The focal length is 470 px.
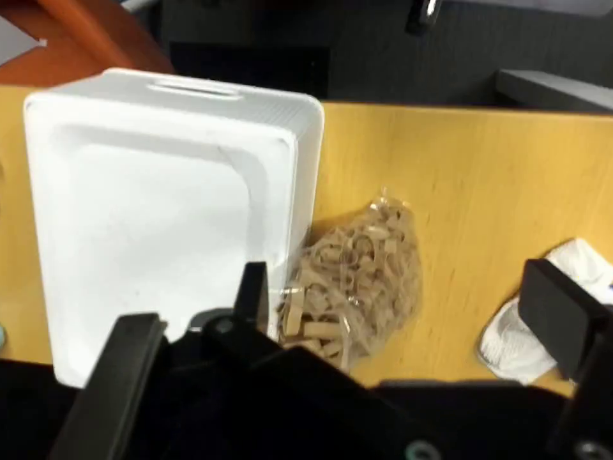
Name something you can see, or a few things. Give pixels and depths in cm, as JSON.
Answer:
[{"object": "bag", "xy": [362, 274], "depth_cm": 51.5}]

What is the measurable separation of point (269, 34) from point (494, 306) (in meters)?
0.87

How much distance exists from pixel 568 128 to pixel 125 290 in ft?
1.75

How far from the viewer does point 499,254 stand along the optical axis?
603mm

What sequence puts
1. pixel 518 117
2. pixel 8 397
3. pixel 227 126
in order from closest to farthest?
pixel 227 126 < pixel 518 117 < pixel 8 397

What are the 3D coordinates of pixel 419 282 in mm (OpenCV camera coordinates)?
(137, 63, 567)

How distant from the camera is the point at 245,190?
46.7cm

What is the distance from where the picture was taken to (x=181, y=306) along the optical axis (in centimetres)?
52.2

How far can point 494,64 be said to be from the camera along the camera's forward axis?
1.13 metres

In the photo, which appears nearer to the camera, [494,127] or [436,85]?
[494,127]

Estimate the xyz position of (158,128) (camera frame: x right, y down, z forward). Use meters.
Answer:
(-0.141, -0.097, 0.450)

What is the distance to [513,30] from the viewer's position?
1098mm

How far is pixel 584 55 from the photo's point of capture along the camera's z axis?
3.594 feet

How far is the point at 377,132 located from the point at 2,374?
1066 millimetres

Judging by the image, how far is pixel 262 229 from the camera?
0.47 metres

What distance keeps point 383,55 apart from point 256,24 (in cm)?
32.4

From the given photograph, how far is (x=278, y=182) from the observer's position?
1.493ft

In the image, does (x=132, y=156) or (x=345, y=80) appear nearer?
(x=132, y=156)
